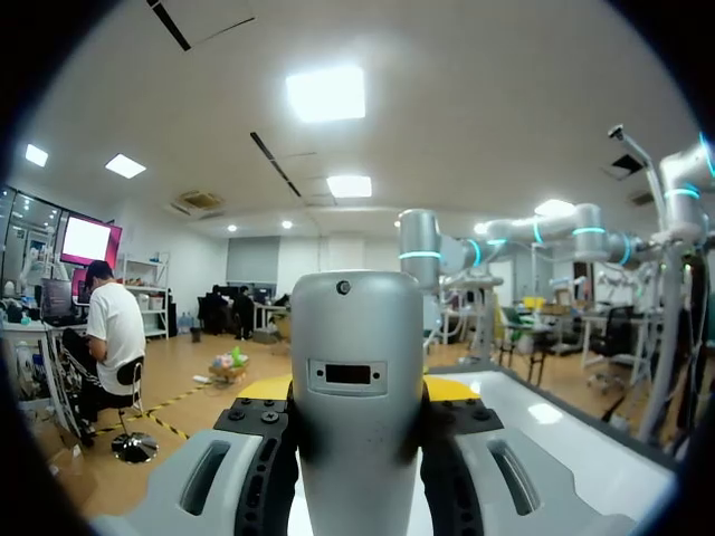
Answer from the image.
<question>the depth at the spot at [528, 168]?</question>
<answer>225.5 centimeters</answer>
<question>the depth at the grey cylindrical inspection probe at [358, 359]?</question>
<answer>7.1 centimeters</answer>
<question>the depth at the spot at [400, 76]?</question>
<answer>131.7 centimeters</answer>
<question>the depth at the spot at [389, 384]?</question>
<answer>7.1 centimeters</answer>
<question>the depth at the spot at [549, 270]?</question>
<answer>407.8 centimeters</answer>
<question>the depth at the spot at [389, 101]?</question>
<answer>161.8 centimeters</answer>
